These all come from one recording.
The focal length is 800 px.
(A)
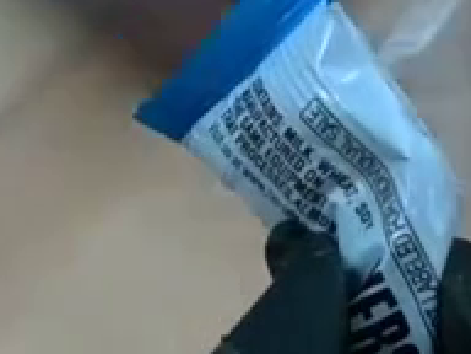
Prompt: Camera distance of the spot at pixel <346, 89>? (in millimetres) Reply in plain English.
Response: From the viewpoint of this photo, the spot at pixel <346, 89> is 106 millimeters away.

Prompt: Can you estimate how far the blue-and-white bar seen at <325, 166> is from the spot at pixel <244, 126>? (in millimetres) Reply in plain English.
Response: A straight line from the spot at pixel <244, 126> to the blue-and-white bar seen at <325, 166> would be 13 millimeters long.

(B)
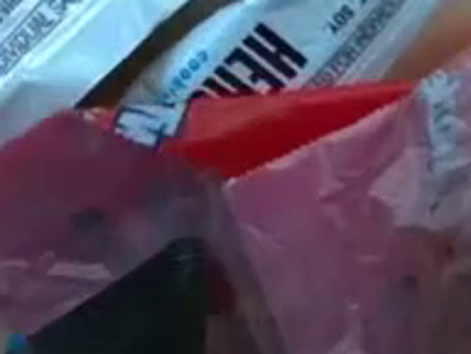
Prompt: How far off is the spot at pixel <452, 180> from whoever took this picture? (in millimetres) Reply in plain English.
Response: The depth of the spot at pixel <452, 180> is 105 millimeters.

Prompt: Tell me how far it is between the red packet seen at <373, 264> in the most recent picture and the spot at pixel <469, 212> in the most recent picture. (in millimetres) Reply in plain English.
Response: As the crow flies, the red packet seen at <373, 264> in the most recent picture to the spot at pixel <469, 212> in the most recent picture is 16 millimeters.

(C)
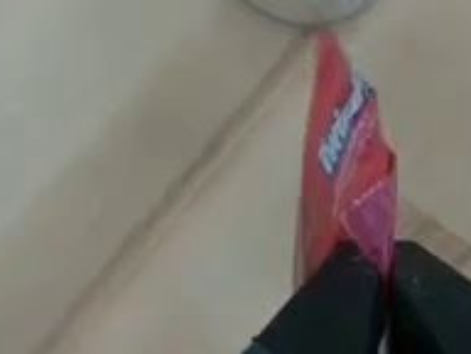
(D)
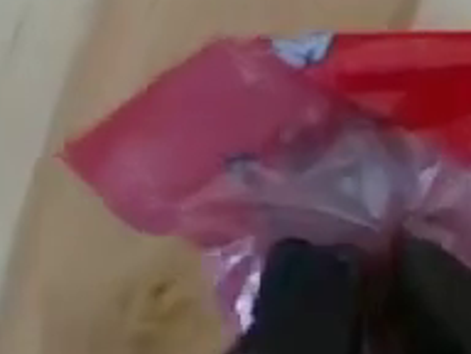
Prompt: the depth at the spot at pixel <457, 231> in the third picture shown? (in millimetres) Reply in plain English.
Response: The camera depth at the spot at pixel <457, 231> in the third picture shown is 253 millimeters.

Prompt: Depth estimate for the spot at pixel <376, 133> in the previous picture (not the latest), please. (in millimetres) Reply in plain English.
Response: The camera sees the spot at pixel <376, 133> in the previous picture (not the latest) at a depth of 120 millimeters.

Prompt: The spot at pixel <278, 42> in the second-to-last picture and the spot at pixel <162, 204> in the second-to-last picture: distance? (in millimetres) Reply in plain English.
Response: The distance of the spot at pixel <278, 42> in the second-to-last picture from the spot at pixel <162, 204> in the second-to-last picture is about 71 millimeters.

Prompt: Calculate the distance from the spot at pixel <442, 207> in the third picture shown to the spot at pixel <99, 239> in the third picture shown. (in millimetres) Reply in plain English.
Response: Going straight from the spot at pixel <442, 207> in the third picture shown to the spot at pixel <99, 239> in the third picture shown covers 109 millimeters.

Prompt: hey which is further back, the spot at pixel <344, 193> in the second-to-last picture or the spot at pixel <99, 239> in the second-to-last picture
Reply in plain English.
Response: Ranking the spot at pixel <344, 193> in the second-to-last picture and the spot at pixel <99, 239> in the second-to-last picture by depth, the farther comes out as the spot at pixel <99, 239> in the second-to-last picture.

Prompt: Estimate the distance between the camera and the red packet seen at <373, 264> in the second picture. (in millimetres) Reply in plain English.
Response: The distance between the lens and the red packet seen at <373, 264> in the second picture is 103 millimeters.

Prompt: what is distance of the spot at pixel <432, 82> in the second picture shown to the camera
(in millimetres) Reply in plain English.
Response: The spot at pixel <432, 82> in the second picture shown appears at a camera distance of 100 millimeters.

